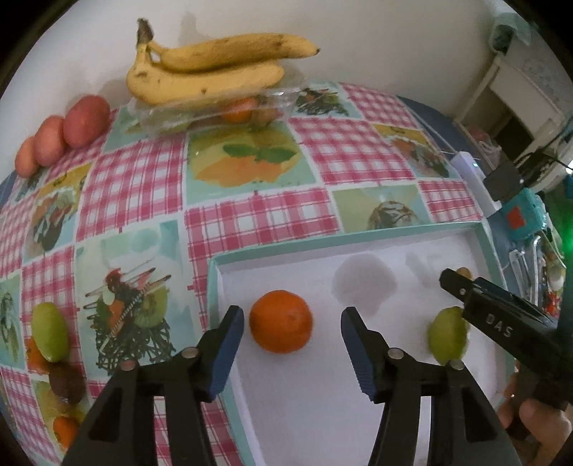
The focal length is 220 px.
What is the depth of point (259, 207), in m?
0.171
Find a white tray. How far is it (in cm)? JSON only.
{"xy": [299, 408], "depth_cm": 12.4}
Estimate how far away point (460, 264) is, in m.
0.192
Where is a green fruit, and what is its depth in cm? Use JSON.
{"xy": [448, 332], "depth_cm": 13.0}
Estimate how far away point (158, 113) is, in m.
0.145
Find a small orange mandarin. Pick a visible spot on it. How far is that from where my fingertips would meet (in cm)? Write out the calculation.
Where the fingertips would meet: pixel (289, 309), depth ≈ 13.1 cm
Small orange mandarin: pixel (281, 317), depth ≈ 11.7 cm
Ahead = object depth - fingertip depth = 11.7 - 13.1 = -1.4 cm
Right of the fingertips ≈ -0.4 cm
Down from the fingertips ≈ 0.1 cm
Distance = √(ahead² + right² + down²) = √((-1.4)² + (-0.4)² + 0.1²) = 1.5 cm
